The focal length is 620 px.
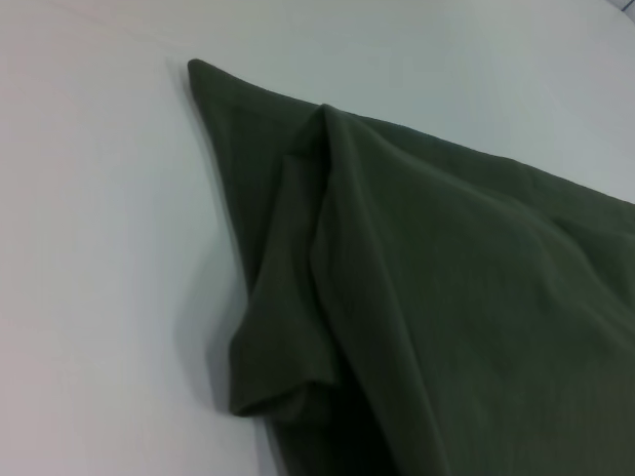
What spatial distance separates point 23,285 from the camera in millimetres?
189

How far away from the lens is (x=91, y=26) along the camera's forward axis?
280 millimetres

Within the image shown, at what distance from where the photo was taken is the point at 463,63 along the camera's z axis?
1.643 ft

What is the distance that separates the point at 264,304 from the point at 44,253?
0.248ft

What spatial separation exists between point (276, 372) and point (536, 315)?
0.166 meters

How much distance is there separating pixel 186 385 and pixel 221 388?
0.48 inches

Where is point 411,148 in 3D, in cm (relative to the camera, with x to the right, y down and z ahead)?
(5.5, -5.3, 36.9)

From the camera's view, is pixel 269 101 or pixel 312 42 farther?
pixel 312 42

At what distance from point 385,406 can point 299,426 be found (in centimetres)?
3.2

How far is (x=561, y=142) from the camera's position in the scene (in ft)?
1.681

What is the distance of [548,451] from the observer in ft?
0.888

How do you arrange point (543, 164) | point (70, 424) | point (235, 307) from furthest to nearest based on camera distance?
point (543, 164) → point (235, 307) → point (70, 424)

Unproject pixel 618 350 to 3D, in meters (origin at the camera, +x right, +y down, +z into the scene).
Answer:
(0.161, 0.060, 0.342)

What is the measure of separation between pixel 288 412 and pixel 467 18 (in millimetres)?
467

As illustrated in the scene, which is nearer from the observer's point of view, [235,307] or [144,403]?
[144,403]

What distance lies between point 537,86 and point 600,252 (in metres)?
0.208

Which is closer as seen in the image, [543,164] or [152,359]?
[152,359]

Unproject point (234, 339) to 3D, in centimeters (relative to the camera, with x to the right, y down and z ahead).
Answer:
(-2.9, 3.5, 21.9)

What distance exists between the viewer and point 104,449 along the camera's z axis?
173 mm

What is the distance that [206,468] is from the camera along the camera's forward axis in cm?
18.6

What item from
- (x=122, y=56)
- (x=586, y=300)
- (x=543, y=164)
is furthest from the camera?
(x=543, y=164)

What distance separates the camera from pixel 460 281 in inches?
12.02

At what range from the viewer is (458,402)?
0.260 metres
